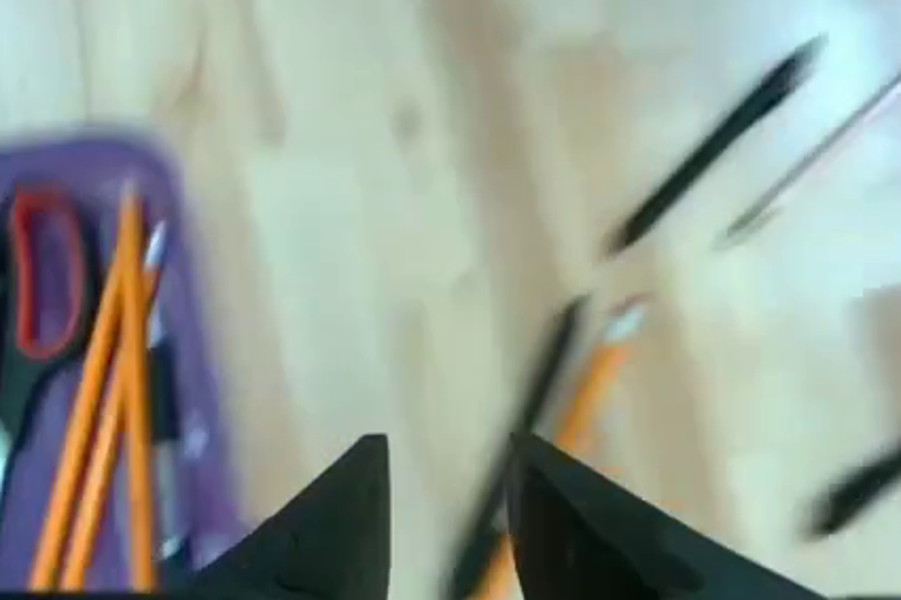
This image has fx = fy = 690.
1. If the frame stays fixed, which way must the picture move to put the orange pencil near (626,319) in the centre, right or left?
(a) left
(b) right
a
2. If a robot used the scissors near (3,361)'s position as its estimate of where the orange pencil near (626,319) is, which way would that estimate be off in the image, left or right?
(a) left
(b) right
a
3. To carry the scissors near (3,361) over to the black pen near (791,73), should the arm head toward the left side of the frame?
(a) no
(b) yes
a
